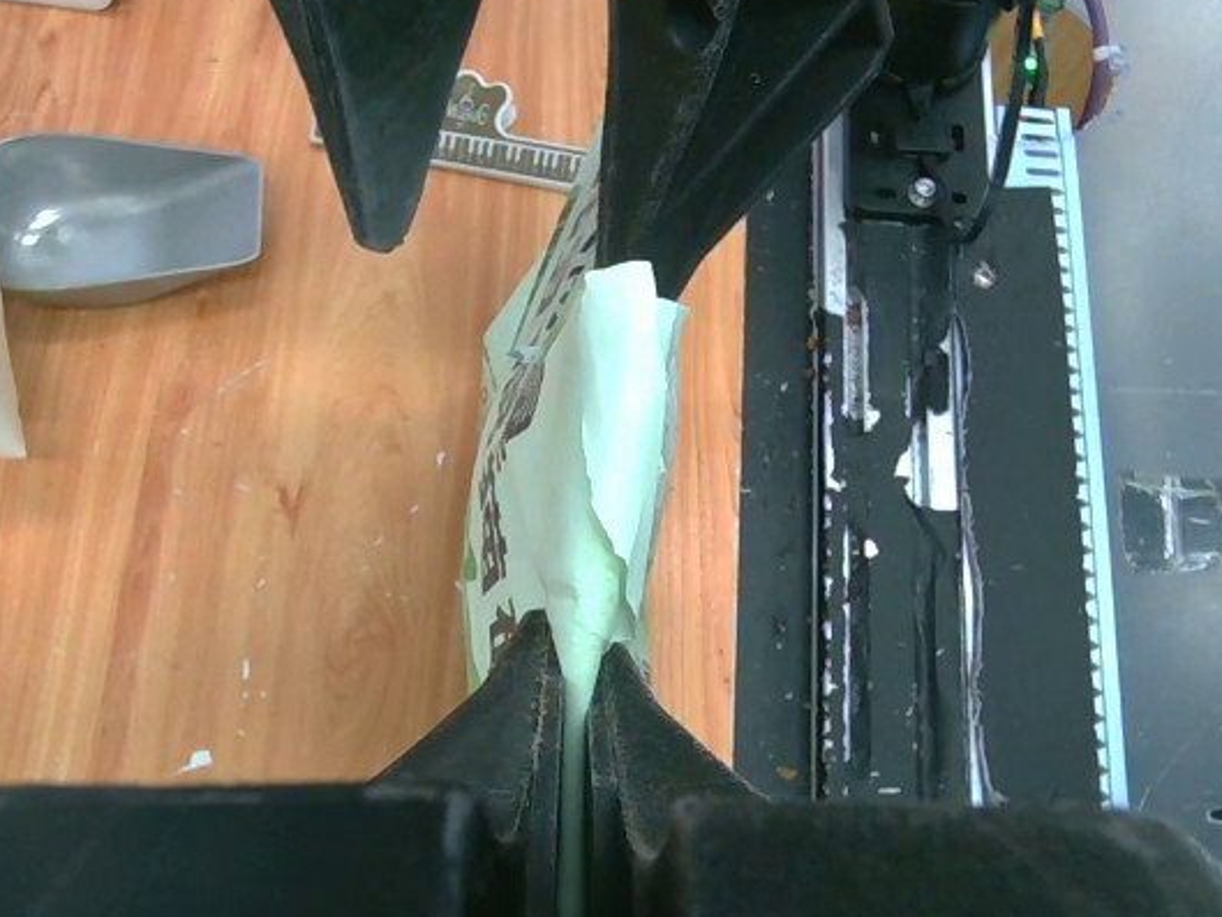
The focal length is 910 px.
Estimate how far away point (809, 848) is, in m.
0.033
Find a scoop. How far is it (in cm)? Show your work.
Location: (100, 220)
Edges: (108, 137), (108, 303)
Span in pixels = 303 - 137 = 166 px
Real span: about 8.0 cm
Depth = focal length * real span / span in pixels = 910 * 8.0 / 166 = 43.9 cm
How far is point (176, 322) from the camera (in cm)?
43.0
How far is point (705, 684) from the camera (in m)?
0.389
